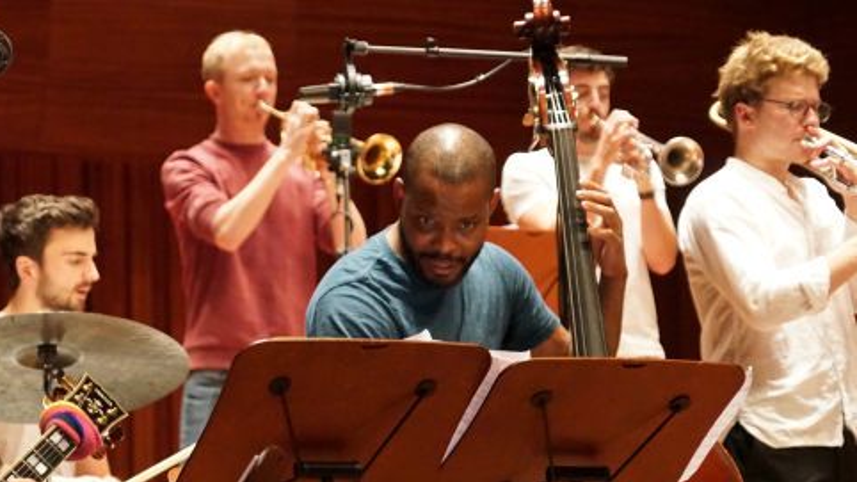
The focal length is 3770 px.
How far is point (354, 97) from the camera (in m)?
12.45
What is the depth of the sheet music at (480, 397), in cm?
736.3
